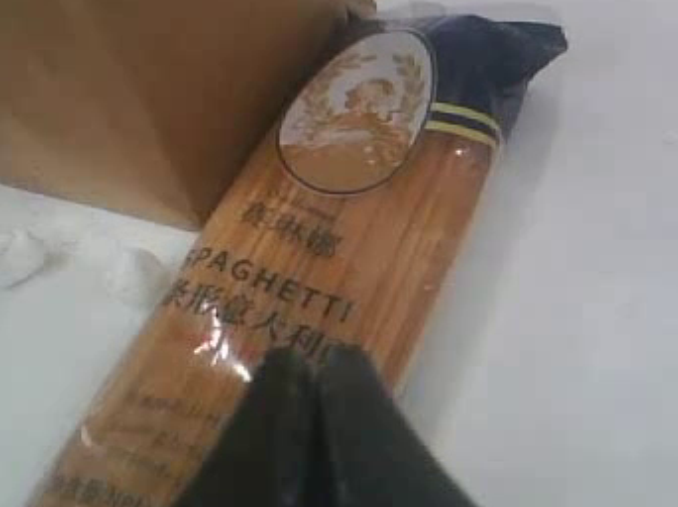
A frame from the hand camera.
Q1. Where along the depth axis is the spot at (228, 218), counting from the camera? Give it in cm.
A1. Approx. 31.5 cm.

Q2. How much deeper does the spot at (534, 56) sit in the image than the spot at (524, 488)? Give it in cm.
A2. Approx. 7.9 cm.

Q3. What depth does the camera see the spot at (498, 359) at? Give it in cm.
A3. Approx. 28.6 cm.

